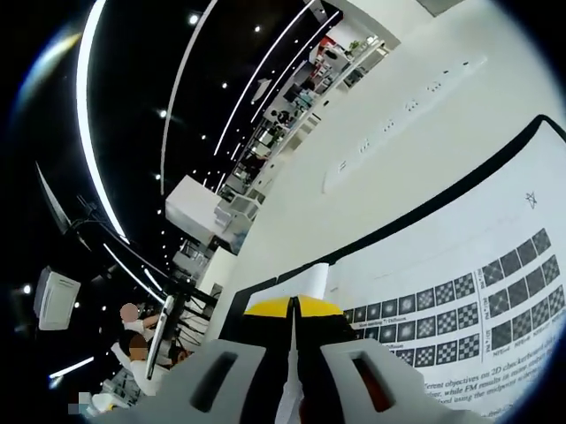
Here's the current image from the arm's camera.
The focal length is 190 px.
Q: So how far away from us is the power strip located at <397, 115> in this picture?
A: 7.1 inches
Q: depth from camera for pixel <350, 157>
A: 9.5 inches
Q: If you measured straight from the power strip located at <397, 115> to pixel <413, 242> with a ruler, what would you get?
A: 7.4 inches
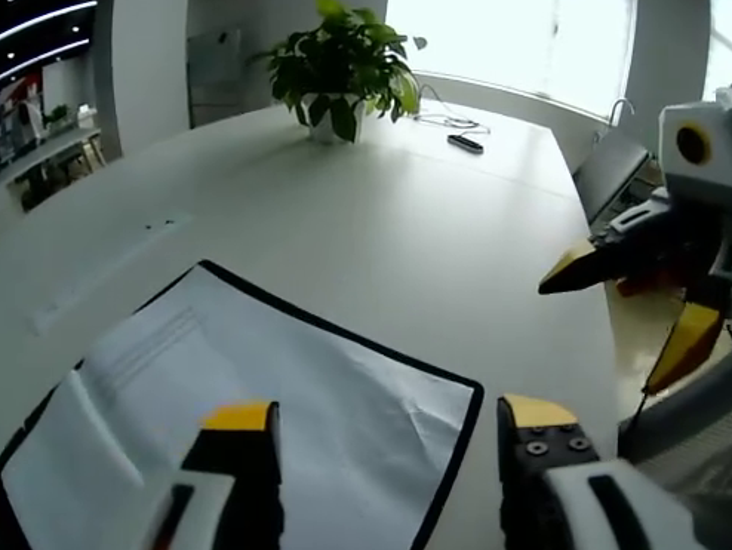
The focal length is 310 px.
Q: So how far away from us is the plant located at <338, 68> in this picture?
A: 21.9 inches
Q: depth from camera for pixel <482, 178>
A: 22.6 inches
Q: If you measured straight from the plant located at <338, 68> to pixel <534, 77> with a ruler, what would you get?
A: 71.9 inches
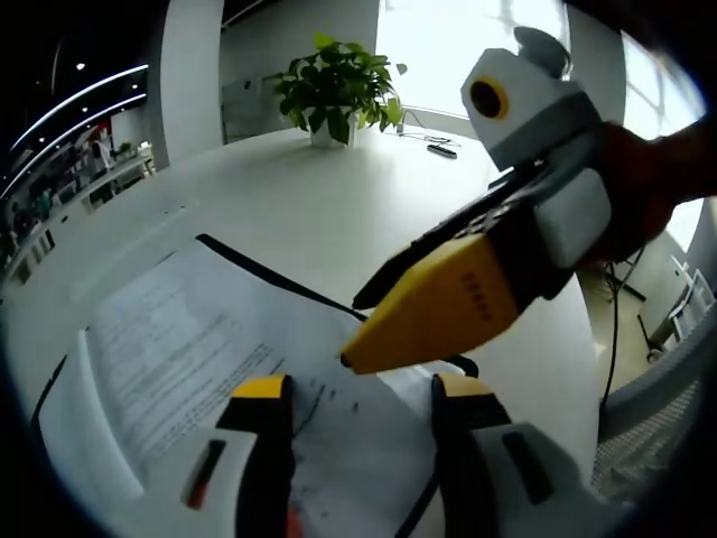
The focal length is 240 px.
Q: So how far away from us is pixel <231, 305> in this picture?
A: 6.3 inches
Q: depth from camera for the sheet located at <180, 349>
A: 4.8 inches
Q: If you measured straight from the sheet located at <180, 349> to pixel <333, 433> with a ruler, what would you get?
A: 4.6 inches
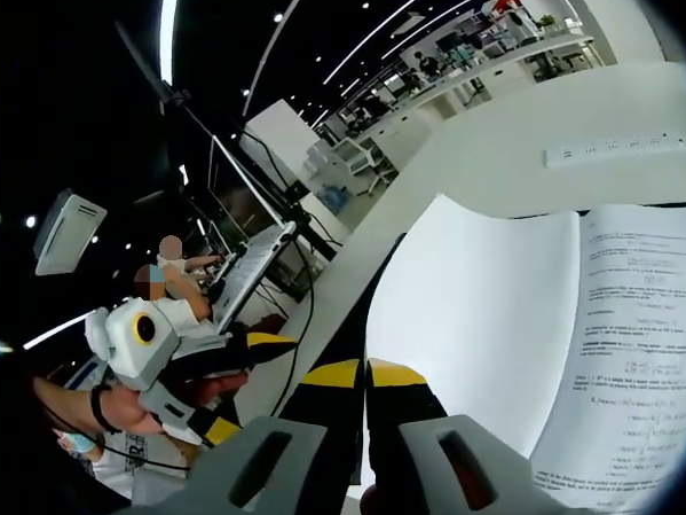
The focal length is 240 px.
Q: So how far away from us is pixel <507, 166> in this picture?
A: 12.1 inches
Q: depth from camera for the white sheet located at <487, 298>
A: 7.1 inches
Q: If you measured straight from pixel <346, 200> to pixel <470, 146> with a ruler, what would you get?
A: 138.8 inches
